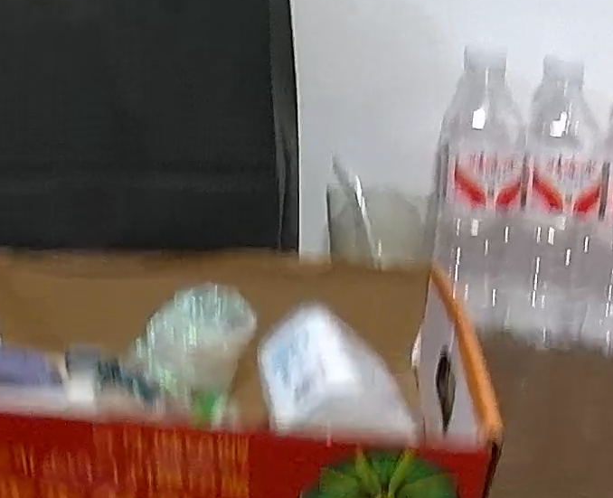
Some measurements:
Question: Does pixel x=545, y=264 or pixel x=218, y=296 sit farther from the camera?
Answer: Pixel x=545, y=264.

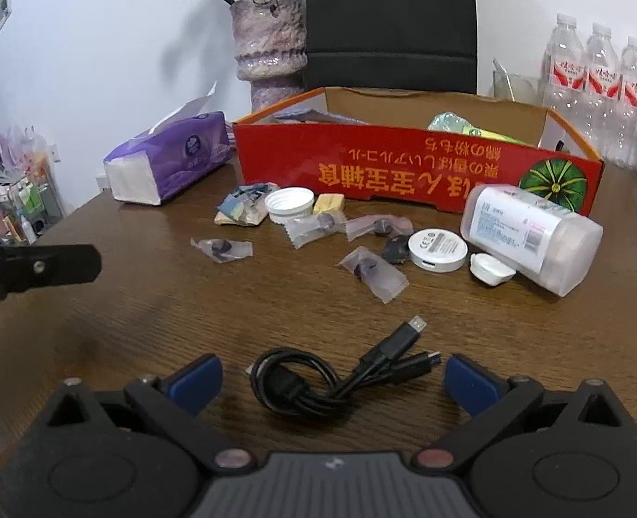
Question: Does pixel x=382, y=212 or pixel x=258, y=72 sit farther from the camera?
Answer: Pixel x=258, y=72.

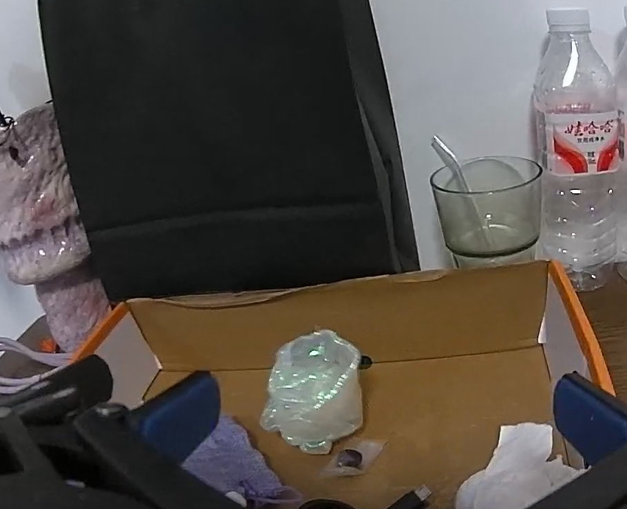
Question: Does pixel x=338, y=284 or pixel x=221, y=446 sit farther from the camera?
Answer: Pixel x=338, y=284.

